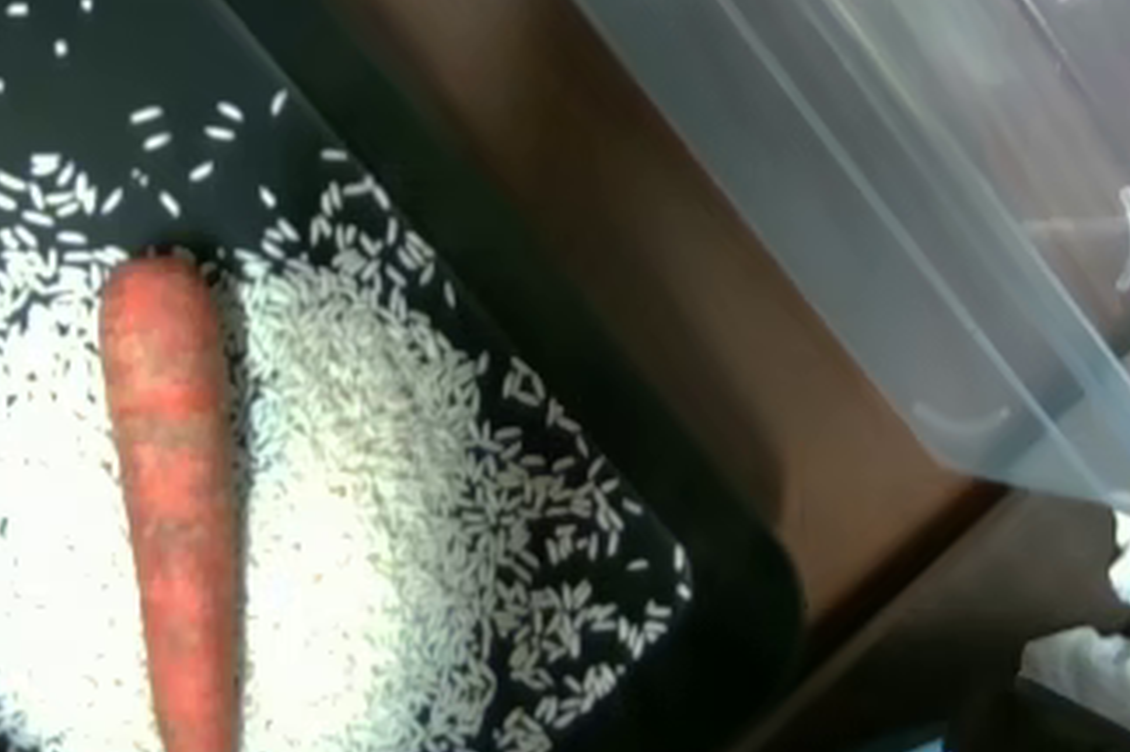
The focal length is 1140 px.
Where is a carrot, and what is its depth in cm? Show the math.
Pixel: (159, 320)
Edges: (131, 542), (236, 529)
Span in the image = sqrt((236 - 131)^2 + (542 - 529)^2) = 106 px
Real span ≈ 2.4 cm
Distance from the camera = focal length * real span / span in the image = 1140 * 2.4 / 106 = 25.8 cm
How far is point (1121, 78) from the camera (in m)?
0.33
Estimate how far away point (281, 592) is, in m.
0.28
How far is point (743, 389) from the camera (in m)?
0.32
